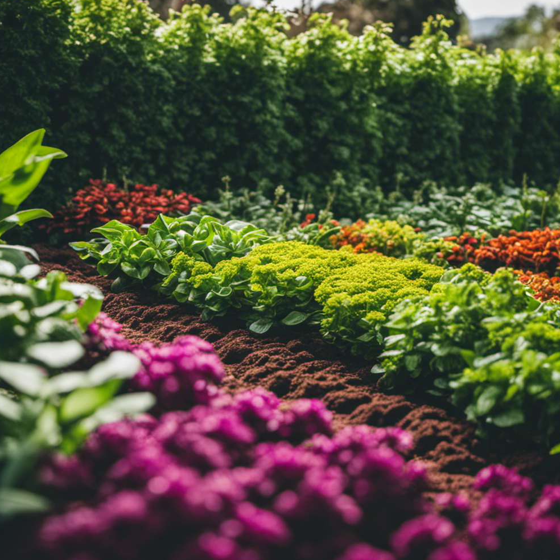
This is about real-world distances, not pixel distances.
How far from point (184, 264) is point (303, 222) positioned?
242 cm

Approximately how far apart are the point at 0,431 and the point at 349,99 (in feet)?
21.0

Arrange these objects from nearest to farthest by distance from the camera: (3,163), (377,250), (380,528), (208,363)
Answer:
1. (380,528)
2. (208,363)
3. (3,163)
4. (377,250)

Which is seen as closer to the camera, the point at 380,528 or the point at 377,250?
the point at 380,528

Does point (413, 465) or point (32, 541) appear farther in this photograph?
point (413, 465)

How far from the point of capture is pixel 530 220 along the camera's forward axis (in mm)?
6573

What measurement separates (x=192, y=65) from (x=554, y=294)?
4.46 meters

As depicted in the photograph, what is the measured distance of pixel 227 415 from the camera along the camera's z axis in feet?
5.33

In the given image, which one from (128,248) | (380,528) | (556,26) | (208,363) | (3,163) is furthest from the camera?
(556,26)

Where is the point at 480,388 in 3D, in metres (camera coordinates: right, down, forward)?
(0.80, 0.43, 2.18)

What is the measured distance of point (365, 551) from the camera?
3.91ft

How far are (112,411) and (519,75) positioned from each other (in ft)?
32.6

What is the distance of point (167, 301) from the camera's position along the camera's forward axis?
3786 mm

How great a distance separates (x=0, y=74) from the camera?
4.86 m

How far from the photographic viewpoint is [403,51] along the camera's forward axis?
8.03m

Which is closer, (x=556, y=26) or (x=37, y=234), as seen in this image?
(x=37, y=234)

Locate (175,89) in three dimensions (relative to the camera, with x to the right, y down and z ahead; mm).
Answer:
(-1170, -2122, 6062)

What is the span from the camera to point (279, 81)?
652cm

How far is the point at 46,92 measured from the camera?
17.0ft

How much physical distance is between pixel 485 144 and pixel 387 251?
527 cm

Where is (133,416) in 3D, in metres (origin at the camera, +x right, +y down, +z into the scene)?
(-0.47, 0.44, 1.75)

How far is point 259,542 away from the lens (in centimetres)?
124

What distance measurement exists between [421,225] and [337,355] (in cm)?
345
